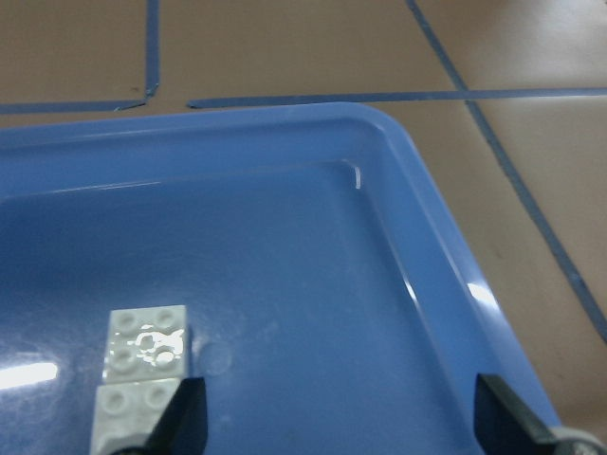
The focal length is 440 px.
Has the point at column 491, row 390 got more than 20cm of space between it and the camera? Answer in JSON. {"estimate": false}
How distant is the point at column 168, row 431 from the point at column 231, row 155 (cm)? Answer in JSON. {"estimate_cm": 18.3}
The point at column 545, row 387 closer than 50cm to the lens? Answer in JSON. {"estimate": true}
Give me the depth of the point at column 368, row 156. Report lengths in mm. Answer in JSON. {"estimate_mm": 277}
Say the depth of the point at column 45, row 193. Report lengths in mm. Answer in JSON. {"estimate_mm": 248}
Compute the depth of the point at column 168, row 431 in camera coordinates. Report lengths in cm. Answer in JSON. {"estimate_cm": 11.2}
